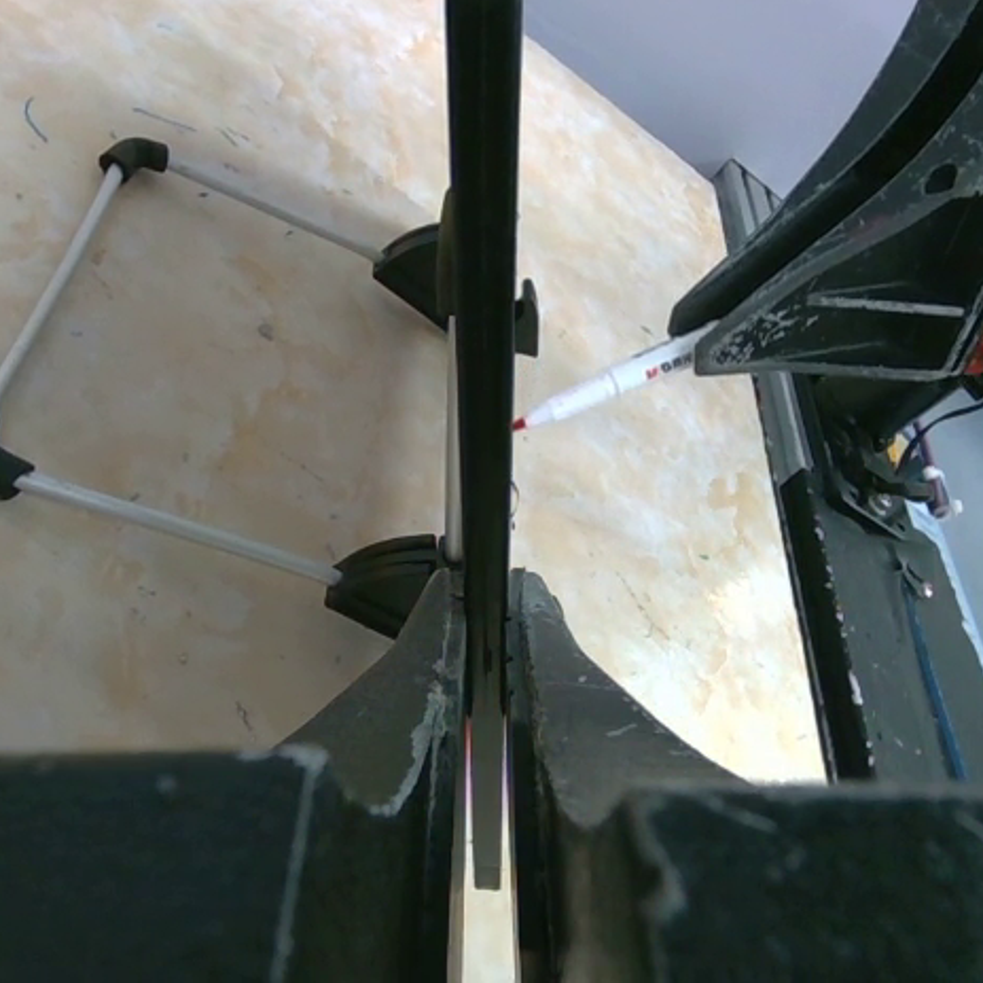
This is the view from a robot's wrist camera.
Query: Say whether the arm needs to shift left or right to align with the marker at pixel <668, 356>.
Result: right
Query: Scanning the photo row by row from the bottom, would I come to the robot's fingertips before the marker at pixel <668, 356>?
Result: yes
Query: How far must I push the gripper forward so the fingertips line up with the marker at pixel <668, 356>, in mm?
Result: 122
